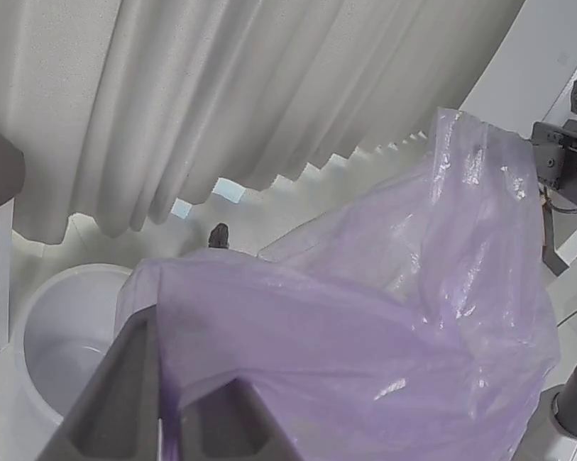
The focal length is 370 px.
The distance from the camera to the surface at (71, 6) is 34.5 cm.
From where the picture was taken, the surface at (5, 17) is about 31.2 cm away.
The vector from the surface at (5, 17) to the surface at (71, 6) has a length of 9.2 cm.
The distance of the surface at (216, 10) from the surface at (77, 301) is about 48.1 cm.
